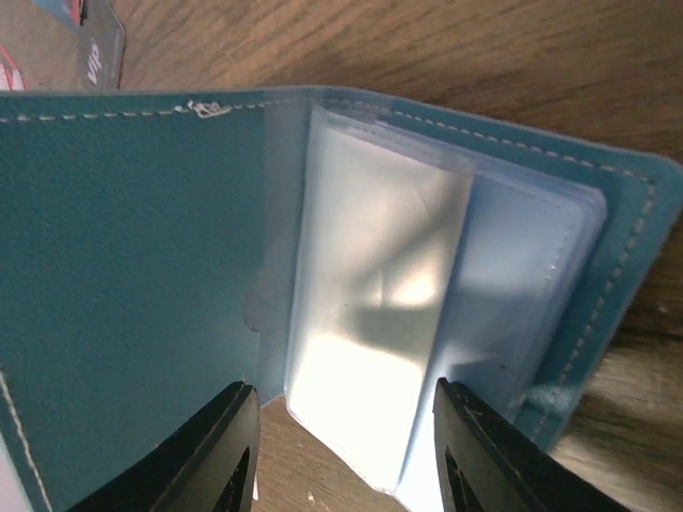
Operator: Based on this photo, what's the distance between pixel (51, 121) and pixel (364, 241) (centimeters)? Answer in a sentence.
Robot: Taking depth into account, pixel (51, 121) and pixel (364, 241) are 6.9 centimeters apart.
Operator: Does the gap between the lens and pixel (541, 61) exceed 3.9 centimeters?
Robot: Yes
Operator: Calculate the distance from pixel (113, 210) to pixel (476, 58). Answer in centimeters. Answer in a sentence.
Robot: A straight line from pixel (113, 210) to pixel (476, 58) would be 7.6 centimeters long.
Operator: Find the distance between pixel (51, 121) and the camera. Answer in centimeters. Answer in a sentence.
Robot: From the viewpoint of this photo, pixel (51, 121) is 6.2 centimeters away.
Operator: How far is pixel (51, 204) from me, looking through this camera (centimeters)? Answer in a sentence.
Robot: The distance from the camera to pixel (51, 204) comes out to 6.6 centimeters.
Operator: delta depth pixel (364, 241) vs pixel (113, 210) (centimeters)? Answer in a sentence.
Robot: The camera's distance to pixel (364, 241) is greater than its distance to pixel (113, 210) by 3.2 centimeters.
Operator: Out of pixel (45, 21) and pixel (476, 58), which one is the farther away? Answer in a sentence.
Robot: Between pixel (45, 21) and pixel (476, 58), the greater distance from the camera belongs to pixel (45, 21).
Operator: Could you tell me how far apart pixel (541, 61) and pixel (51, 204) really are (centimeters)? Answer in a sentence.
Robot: The direct distance between pixel (541, 61) and pixel (51, 204) works out to 8.8 centimeters.
